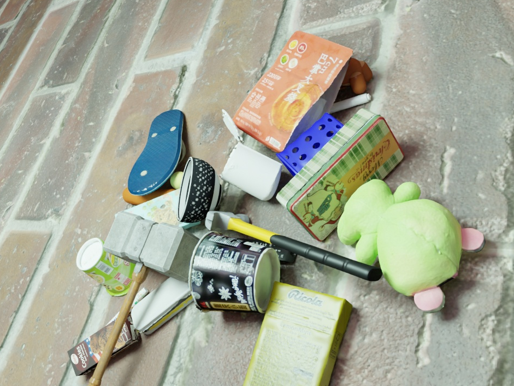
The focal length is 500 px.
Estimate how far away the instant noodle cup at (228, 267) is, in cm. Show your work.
Edge pixels: (188, 272), (280, 272)
Real size ≈ 14.8 cm
Apparent size = 280 − 188 = 92 px
Depth = focal length × real size ÷ apparent size = 500 × 14.8 ÷ 92 = 80.4 cm
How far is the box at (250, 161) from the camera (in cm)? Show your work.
Edge pixels: (221, 112), (281, 169)
Real size ≈ 15.3 cm
Apparent size = √((281 − 221)² + (169 − 112)²) = 83 px
Depth = focal length × real size ÷ apparent size = 500 × 15.3 ÷ 83 = 92.2 cm
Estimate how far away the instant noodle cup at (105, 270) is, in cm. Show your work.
Edge pixels: (79, 248), (130, 285)
Real size ≈ 12.7 cm
Apparent size = √((130 − 79)² + (285 − 248)²) = 63 px
Depth = focal length × real size ÷ apparent size = 500 × 12.7 ÷ 63 = 100.8 cm
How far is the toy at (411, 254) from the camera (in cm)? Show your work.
Edge pixels: (349, 197), (457, 276)
Real size ≈ 19.0 cm
Apparent size = √((457 − 349)² + (276 − 197)²) = 134 px
Depth = focal length × real size ÷ apparent size = 500 × 19.0 ÷ 134 = 70.9 cm
